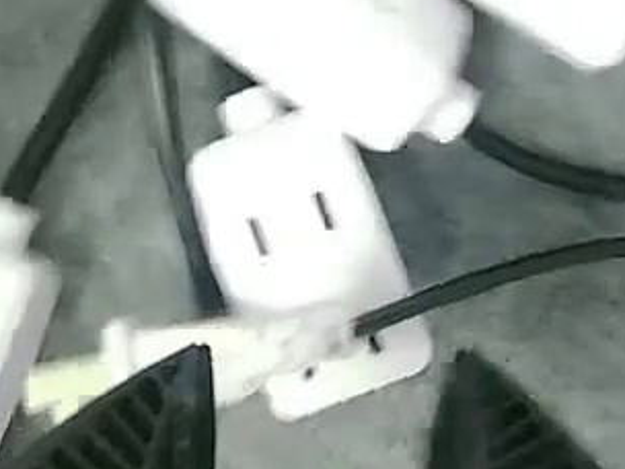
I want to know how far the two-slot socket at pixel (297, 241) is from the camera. ~6.1 inches
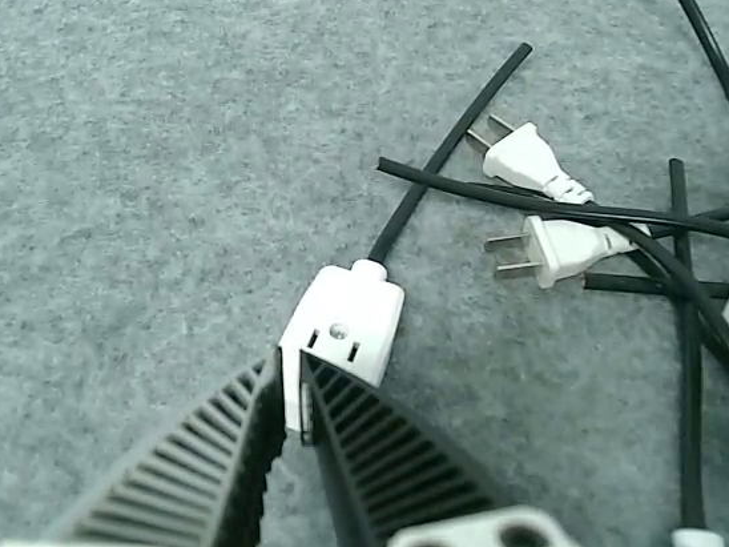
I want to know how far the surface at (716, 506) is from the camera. ~6.7 inches
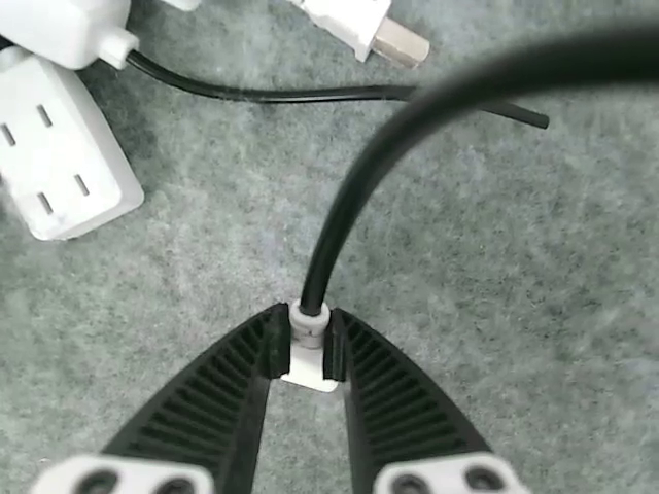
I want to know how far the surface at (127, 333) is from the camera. ~6.4 inches
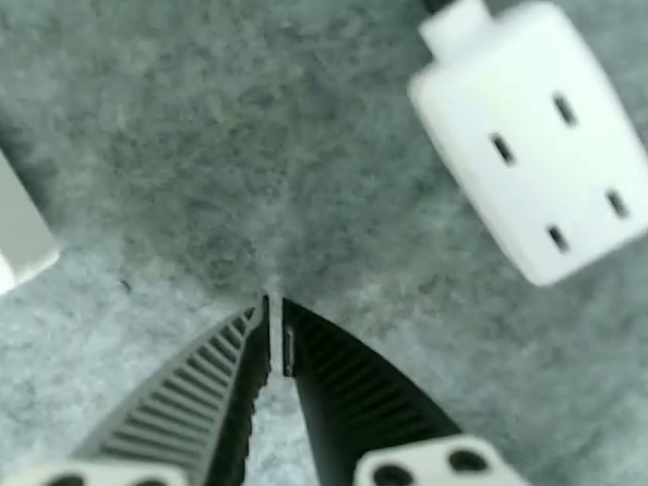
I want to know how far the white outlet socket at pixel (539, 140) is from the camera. ~3.5 inches
